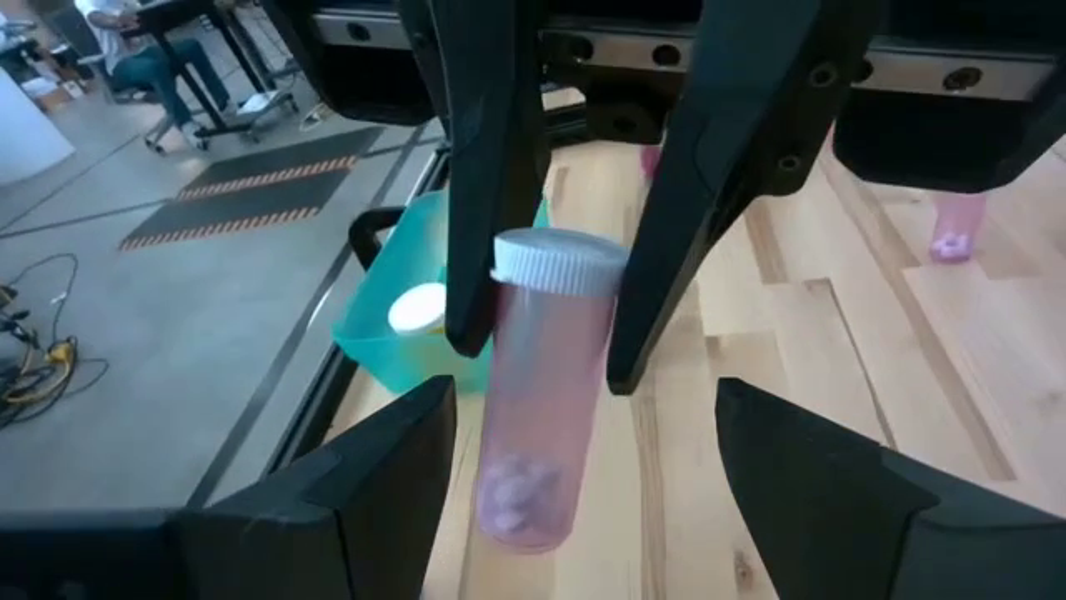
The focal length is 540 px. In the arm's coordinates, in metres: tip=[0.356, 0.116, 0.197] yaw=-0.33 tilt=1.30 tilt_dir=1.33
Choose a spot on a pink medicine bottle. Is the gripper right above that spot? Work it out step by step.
Pink medicine bottle: pixel (557, 272)
Where the gripper would land: (587, 398)
Gap right in the picture ≈ 0.003 m
Gap up in the picture ≈ -0.002 m
Picture right, in the arm's axes = (cos(yaw), sin(yaw)) = (cos(-0.33), sin(-0.33)) = (0.946, -0.324)
Picture up, in the arm's axes = (-sin(yaw), cos(yaw)) = (0.324, 0.946)
Move = gap right * picture right + gap up * picture up = 0.003 * (0.946, -0.324) + (-0.002) * (0.324, 0.946) = (0.002, -0.003) m
Goal = tip + move = (0.356, 0.116) + (0.002, -0.003) = (0.358, 0.113) m
Length of the move = sqrt(0.002^2 + (-0.003)^2) = 0.004 m
Lined up (within 0.02 m)? 0.004 < 0.02, so yes
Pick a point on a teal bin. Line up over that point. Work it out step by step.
Teal bin: pixel (402, 359)
Where the gripper would land: (587, 398)
Gap right in the picture ≈ -0.146 m
Gap up in the picture ≈ 0.194 m
Picture right, in the arm's axes = (cos(yaw), sin(yaw)) = (cos(-0.33), sin(-0.33)) = (0.946, -0.324)
Picture up, in the arm's axes = (-sin(yaw), cos(yaw)) = (0.324, 0.946)
Move = gap right * picture right + gap up * picture up = -0.146 * (0.946, -0.324) + 0.194 * (0.324, 0.946) = (-0.075, 0.231) m
Goal = tip + move = (0.356, 0.116) + (-0.075, 0.231) = (0.281, 0.347) m
Length of the move = sqrt((-0.075)^2 + 0.231^2) = 0.243 m
Lined up before the move (within 0.02 m)? 0.243 >= 0.02, so no
